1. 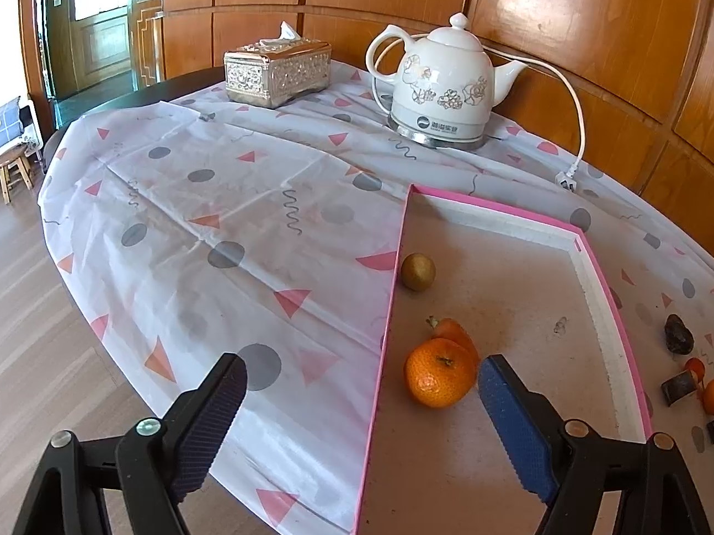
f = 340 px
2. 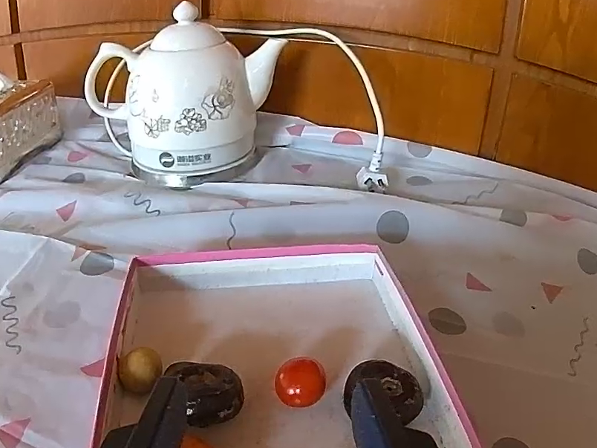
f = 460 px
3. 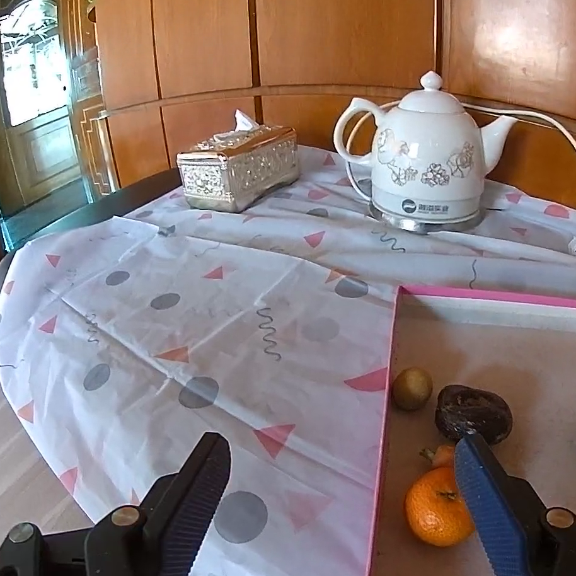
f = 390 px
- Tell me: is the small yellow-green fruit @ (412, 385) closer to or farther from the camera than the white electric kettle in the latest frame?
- closer
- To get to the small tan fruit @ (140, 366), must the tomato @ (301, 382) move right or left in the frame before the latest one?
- left
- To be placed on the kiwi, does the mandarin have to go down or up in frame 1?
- up
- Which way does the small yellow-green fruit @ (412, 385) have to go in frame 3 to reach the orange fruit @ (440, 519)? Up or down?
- down
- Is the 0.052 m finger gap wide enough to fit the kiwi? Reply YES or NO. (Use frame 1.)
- YES
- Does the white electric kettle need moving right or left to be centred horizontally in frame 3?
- left
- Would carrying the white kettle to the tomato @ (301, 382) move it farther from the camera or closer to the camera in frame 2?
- closer
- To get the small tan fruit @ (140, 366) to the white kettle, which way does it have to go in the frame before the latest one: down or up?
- up
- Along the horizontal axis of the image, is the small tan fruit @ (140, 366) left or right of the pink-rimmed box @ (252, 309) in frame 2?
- left
